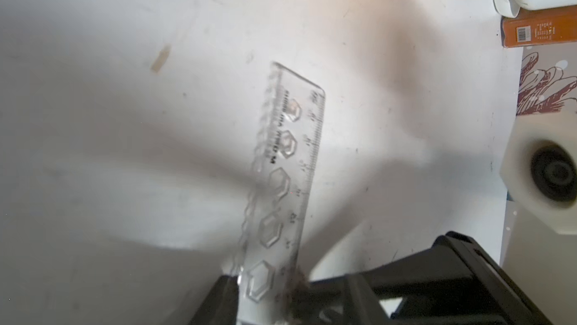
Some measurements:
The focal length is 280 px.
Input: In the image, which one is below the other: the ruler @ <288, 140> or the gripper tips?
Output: The gripper tips
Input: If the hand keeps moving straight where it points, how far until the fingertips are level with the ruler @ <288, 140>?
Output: Approx. 3.5 centimetres
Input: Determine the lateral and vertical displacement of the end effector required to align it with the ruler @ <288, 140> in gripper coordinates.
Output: 0.1 centimetres to the left, 3.4 centimetres up
